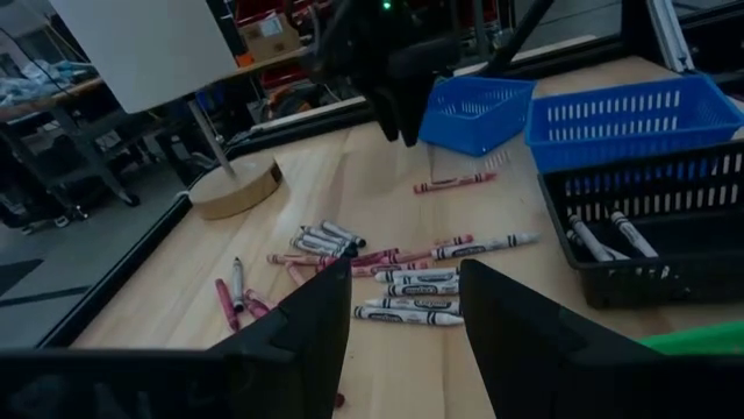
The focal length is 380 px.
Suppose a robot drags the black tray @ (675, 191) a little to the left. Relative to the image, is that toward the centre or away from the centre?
Toward the centre.
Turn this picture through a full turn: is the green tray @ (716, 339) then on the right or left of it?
Right.
